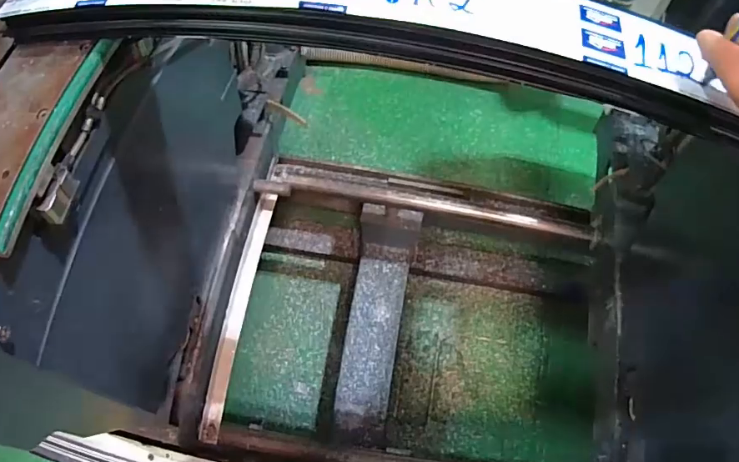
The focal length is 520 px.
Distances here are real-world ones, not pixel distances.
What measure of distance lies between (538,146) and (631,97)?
163.3 centimetres

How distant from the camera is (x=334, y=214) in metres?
1.695

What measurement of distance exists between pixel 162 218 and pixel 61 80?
344 millimetres

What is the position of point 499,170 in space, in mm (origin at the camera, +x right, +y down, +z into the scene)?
(492, -238, 1931)

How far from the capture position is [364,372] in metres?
1.322

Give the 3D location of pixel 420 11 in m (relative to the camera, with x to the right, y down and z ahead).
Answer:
(0.036, -0.189, 0.412)

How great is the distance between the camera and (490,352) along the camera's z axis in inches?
59.72

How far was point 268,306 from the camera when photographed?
1612mm

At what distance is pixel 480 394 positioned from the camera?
146.0cm

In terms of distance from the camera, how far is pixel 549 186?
1.874 m

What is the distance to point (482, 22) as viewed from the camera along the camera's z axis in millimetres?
408

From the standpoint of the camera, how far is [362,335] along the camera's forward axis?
136.6cm

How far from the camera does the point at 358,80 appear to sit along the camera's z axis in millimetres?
2210

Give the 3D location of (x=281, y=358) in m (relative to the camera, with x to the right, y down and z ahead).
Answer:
(-0.277, 0.380, 1.533)
